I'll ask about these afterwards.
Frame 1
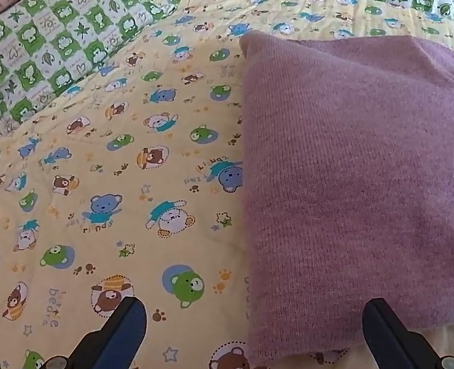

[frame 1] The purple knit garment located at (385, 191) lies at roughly 146 millimetres from the camera.
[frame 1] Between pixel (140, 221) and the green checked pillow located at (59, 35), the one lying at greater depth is the green checked pillow located at (59, 35).
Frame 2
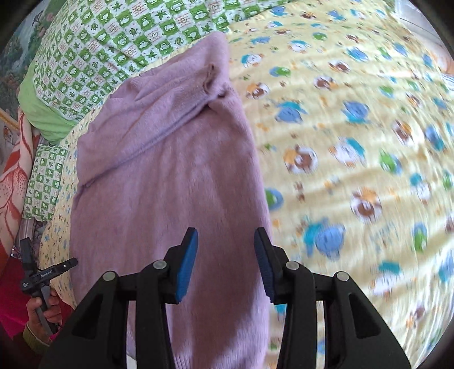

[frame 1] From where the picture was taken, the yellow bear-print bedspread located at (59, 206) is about 253 millimetres away.
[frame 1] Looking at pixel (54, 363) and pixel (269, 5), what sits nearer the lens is pixel (54, 363).
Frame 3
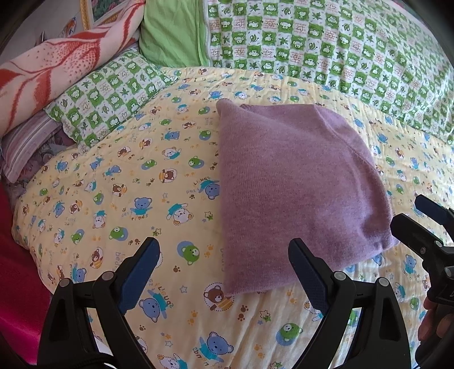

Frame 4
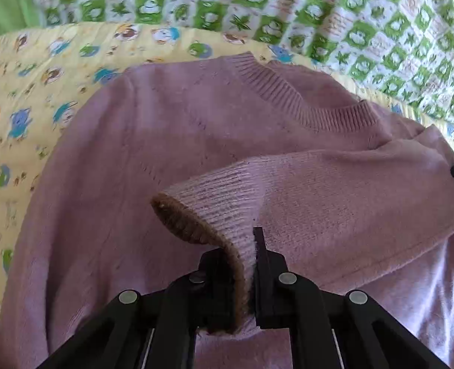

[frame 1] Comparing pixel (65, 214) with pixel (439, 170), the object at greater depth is pixel (65, 214).
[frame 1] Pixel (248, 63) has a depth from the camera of 269 millimetres.
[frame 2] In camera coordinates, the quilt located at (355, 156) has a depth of 122 millimetres.
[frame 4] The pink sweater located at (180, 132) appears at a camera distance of 194 millimetres.
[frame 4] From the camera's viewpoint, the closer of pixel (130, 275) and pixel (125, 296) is pixel (125, 296).
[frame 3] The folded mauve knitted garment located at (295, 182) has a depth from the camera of 179 millimetres.
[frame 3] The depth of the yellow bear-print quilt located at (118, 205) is 245 millimetres.
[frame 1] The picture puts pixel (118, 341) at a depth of 84 millimetres.
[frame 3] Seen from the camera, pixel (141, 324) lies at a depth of 138 millimetres.
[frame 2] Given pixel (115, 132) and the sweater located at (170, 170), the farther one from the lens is pixel (115, 132).
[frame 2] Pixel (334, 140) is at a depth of 135 millimetres.
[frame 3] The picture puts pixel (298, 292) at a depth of 158 millimetres.
